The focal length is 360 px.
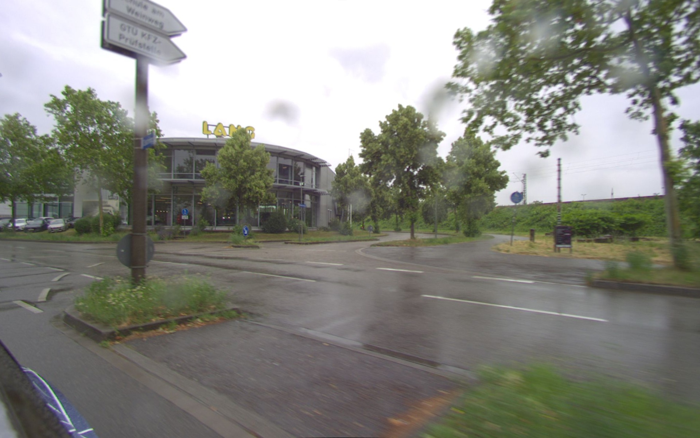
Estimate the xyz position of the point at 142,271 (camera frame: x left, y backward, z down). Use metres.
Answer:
(6.16, -11.05, 1.59)

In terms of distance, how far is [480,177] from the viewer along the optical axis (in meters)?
36.2

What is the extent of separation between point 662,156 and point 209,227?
35.5 metres

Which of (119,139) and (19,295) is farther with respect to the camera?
(119,139)

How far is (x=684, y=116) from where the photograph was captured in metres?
17.6

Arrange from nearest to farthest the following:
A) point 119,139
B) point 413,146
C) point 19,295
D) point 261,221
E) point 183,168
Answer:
point 19,295
point 413,146
point 119,139
point 261,221
point 183,168

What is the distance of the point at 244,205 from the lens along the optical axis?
35.3 meters

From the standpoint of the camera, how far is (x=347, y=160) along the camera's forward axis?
155ft

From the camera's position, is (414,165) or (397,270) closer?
(397,270)

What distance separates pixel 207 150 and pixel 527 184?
32.6m

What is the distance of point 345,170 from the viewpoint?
46926mm

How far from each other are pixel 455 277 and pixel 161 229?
34744 millimetres

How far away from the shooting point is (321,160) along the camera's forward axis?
47603mm

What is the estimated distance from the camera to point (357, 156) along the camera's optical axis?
24.0 m

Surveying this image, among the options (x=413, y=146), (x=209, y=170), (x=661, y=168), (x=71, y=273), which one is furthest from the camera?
(x=209, y=170)

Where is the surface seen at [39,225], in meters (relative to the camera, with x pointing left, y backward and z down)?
(38.30, -45.73, 0.95)

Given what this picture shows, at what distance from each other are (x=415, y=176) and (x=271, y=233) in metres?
20.1

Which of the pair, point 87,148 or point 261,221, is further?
point 261,221

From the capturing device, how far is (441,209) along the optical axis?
59775 millimetres

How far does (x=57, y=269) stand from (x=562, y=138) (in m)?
17.7

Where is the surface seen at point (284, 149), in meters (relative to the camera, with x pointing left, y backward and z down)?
(7.23, -44.10, -7.98)

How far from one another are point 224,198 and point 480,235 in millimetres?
23896

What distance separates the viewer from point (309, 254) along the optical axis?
15.9 metres
